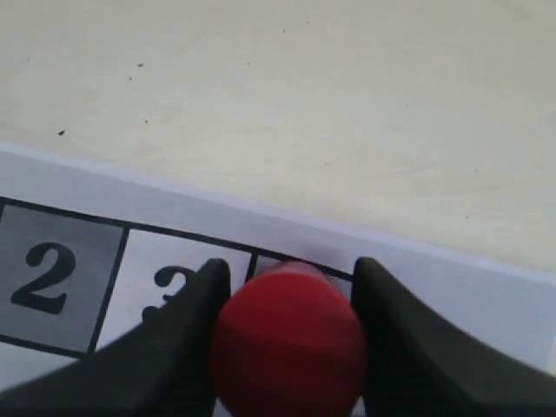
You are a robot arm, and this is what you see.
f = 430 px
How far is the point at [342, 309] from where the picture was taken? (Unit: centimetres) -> 9.2
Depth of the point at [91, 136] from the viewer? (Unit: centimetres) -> 15.5
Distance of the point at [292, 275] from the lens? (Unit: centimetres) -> 9.4
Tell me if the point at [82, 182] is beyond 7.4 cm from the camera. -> yes
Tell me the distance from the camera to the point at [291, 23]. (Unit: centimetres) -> 15.6
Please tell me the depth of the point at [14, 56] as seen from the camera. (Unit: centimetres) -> 16.0
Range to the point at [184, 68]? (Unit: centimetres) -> 15.6
